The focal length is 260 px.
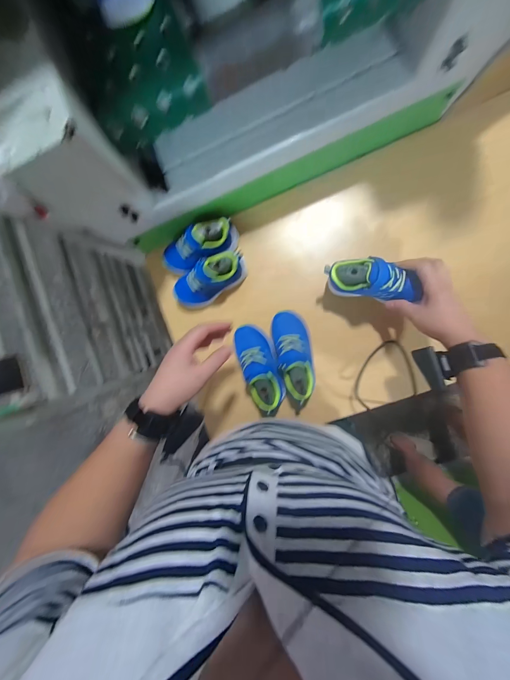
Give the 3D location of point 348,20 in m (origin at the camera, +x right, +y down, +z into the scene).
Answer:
(0.106, -0.362, 0.296)

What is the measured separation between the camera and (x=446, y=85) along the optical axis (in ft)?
1.266

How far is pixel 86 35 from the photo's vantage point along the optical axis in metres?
0.312

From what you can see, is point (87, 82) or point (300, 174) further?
point (300, 174)

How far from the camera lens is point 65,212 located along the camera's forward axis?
0.365 meters

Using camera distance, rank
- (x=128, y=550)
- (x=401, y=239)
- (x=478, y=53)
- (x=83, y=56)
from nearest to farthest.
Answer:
(x=128, y=550) < (x=83, y=56) < (x=478, y=53) < (x=401, y=239)

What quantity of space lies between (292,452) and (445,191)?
54.2 cm

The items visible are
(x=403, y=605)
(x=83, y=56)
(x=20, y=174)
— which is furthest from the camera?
(x=83, y=56)

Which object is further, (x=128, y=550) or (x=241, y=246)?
(x=241, y=246)

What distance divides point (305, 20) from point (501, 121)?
41.2 cm

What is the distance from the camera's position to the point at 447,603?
0.154 m

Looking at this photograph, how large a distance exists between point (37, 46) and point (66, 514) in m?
0.510

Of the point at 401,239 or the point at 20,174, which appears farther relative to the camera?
the point at 401,239

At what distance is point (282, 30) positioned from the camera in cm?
29.4

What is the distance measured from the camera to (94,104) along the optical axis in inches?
13.32

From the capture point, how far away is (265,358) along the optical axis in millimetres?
485

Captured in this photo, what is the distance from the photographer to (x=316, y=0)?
0.924 feet

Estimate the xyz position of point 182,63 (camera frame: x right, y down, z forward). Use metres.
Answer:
(-0.084, -0.319, 0.301)

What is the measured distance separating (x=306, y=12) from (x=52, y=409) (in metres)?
1.805

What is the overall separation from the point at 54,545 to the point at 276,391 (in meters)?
0.356

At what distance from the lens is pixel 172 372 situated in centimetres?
34.5

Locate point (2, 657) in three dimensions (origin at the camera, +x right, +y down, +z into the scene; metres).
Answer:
(-0.156, 0.197, 0.162)

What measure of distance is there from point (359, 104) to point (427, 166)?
7.29 inches
